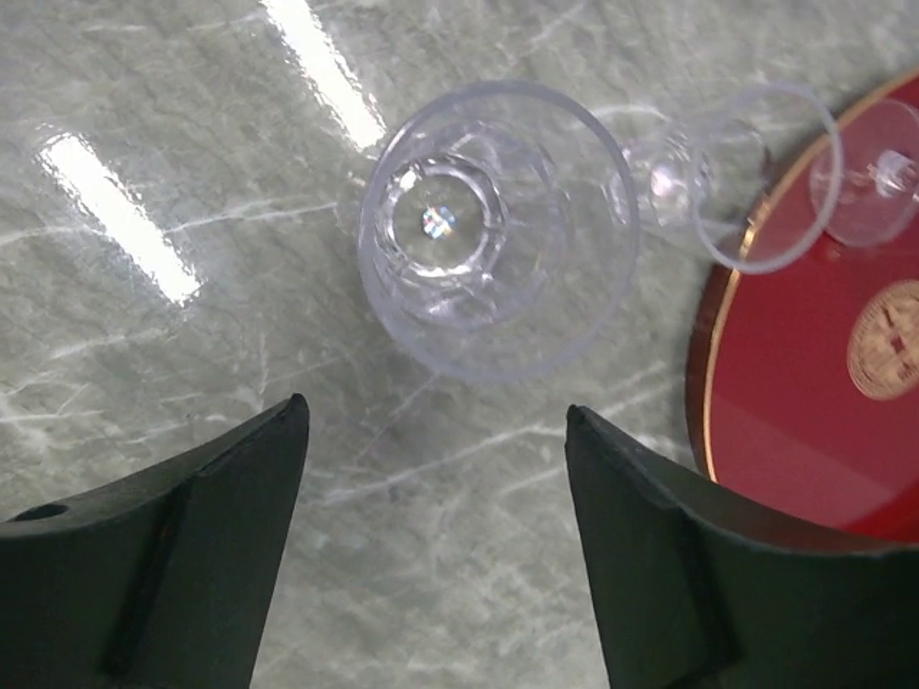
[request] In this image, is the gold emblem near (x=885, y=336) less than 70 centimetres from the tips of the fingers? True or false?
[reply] True
